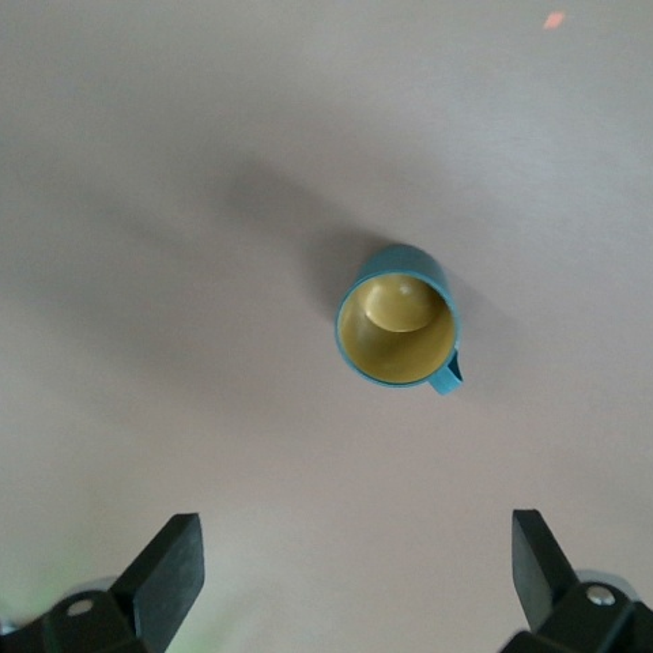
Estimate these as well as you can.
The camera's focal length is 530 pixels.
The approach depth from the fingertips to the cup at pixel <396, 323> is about 10.9 in.
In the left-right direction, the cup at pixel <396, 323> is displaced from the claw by 0.7 in right.
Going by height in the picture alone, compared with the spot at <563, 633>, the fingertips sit higher.
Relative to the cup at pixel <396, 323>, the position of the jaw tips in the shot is lower.
